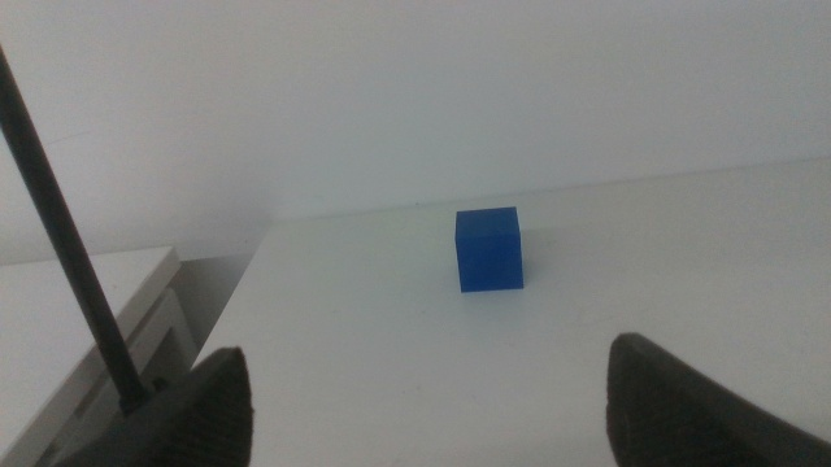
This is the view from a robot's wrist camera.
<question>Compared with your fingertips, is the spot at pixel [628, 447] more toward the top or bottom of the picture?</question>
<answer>bottom</answer>
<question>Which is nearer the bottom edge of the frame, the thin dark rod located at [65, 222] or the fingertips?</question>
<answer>the fingertips</answer>
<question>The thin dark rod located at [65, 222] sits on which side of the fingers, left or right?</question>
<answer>left</answer>
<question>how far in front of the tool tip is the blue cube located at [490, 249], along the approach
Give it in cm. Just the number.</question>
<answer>31.9</answer>
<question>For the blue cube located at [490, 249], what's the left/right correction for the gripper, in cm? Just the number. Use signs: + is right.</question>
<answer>5.5</answer>
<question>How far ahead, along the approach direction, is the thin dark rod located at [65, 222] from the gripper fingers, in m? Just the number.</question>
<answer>0.298</answer>
